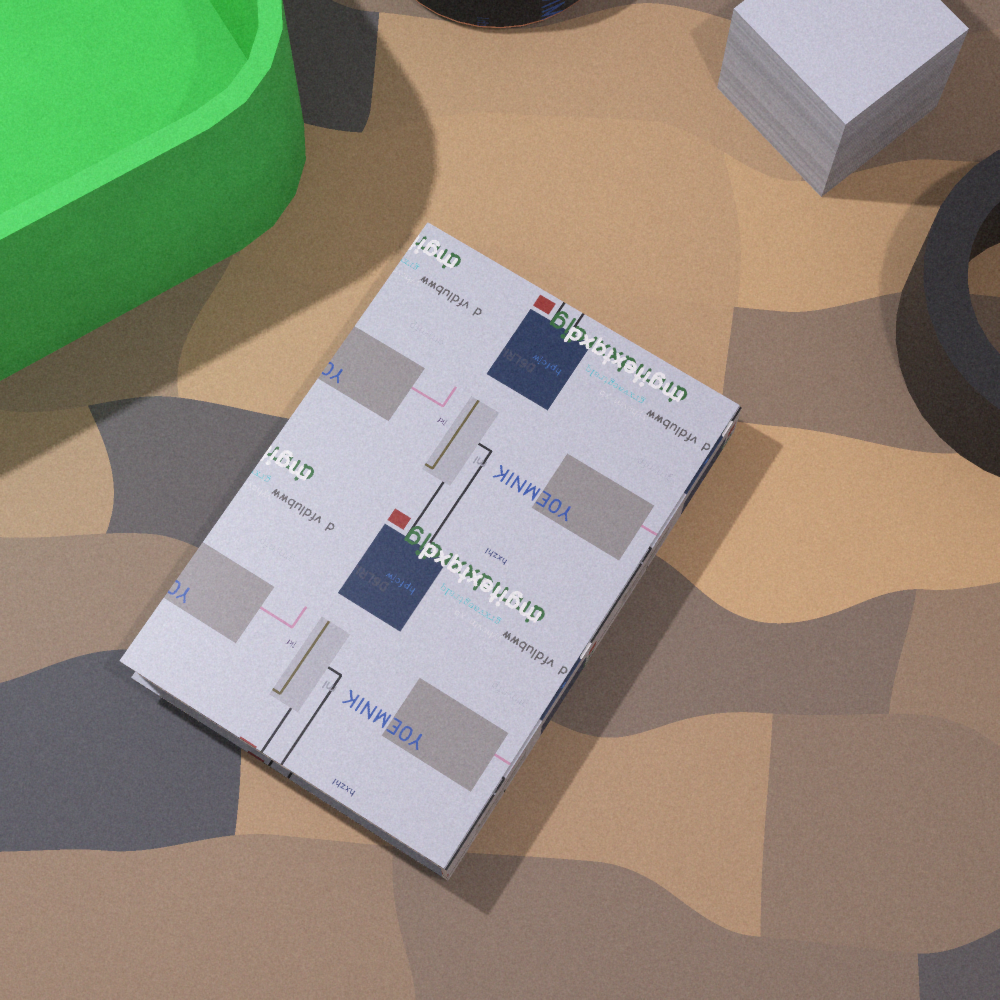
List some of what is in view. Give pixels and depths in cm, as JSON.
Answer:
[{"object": "cube", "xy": [837, 76], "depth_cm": 68.8}]

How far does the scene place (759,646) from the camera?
68.8cm

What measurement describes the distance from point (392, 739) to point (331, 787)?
23mm

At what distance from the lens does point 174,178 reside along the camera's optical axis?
0.658 m

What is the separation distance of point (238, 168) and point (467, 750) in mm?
192

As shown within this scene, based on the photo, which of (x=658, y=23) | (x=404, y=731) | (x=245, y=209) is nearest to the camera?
(x=404, y=731)

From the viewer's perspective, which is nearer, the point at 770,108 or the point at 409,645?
the point at 409,645

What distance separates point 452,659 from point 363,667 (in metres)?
0.027

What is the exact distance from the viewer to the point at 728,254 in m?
0.727

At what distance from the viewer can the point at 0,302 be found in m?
0.666

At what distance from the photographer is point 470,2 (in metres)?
0.733

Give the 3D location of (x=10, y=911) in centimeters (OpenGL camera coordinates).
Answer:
(-14.8, -12.4, -66.2)

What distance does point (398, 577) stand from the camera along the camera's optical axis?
0.669m

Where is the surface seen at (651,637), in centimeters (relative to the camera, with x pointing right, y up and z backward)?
(4.8, -4.3, -68.8)

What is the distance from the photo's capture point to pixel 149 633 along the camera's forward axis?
2.176 ft

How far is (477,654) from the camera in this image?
66.2 centimetres

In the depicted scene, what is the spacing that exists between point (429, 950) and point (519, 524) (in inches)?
5.18

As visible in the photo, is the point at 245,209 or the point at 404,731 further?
the point at 245,209
